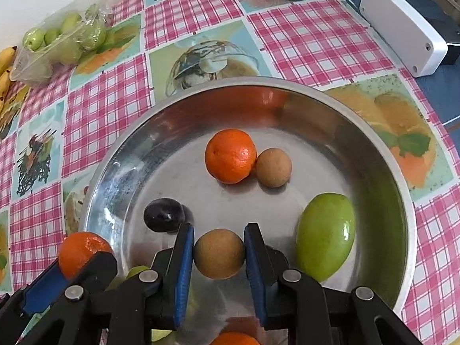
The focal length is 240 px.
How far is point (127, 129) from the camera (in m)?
0.181
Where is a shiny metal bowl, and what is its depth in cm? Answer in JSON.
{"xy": [337, 154], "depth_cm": 15.9}
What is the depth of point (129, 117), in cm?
22.9
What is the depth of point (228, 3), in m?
0.256
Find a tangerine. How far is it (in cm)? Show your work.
Location: (231, 152)
Opposite edges: (230, 129), (230, 183)
Size in pixels = 183 - 129 = 54 px
Physical size ≈ 3.7 cm
Distance from the camera = focal length × physical size / size in pixels = 240 × 3.7 / 54 = 16.4 cm
